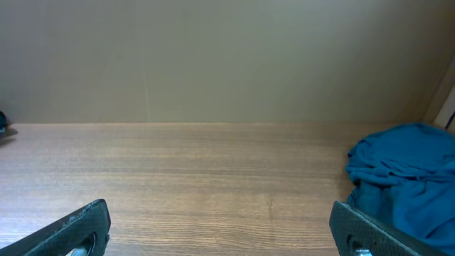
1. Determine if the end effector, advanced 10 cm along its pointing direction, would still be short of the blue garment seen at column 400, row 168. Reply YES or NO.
YES.
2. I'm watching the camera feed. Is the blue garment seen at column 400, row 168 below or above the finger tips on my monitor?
Above.
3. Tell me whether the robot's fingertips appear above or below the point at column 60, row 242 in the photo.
Above.
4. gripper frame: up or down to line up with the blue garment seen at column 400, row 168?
Down.
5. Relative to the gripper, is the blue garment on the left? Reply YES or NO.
NO.
